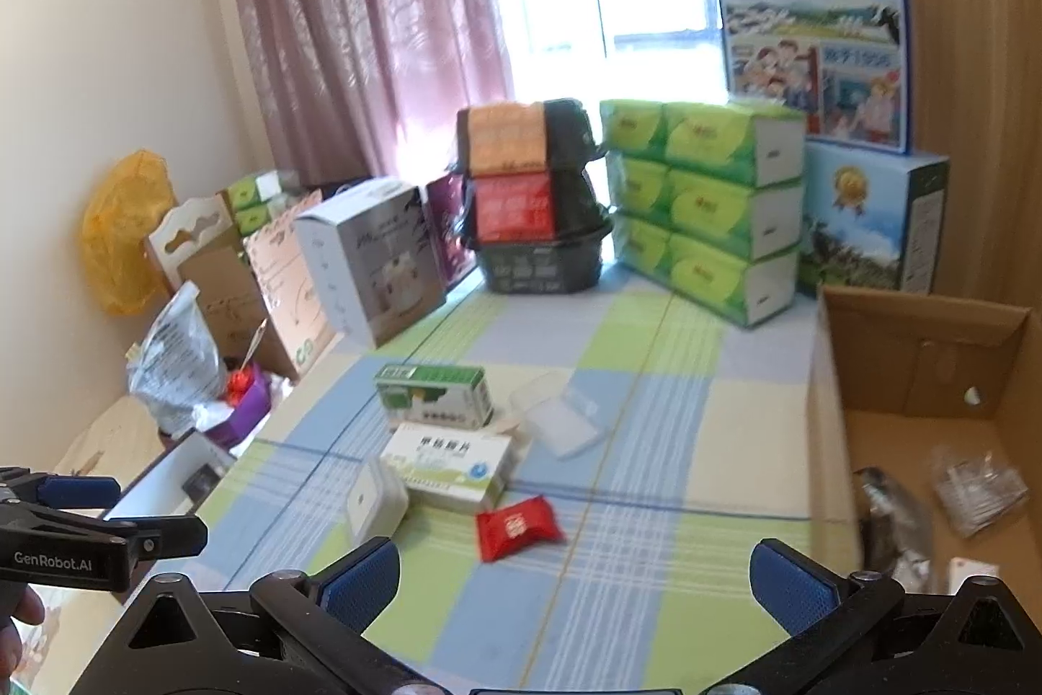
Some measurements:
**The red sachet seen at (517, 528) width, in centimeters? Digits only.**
4

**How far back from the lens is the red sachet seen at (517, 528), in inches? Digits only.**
16

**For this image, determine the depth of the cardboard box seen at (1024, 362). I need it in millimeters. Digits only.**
358

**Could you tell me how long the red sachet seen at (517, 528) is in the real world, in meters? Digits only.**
0.07

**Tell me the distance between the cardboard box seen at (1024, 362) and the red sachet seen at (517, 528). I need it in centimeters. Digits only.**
47

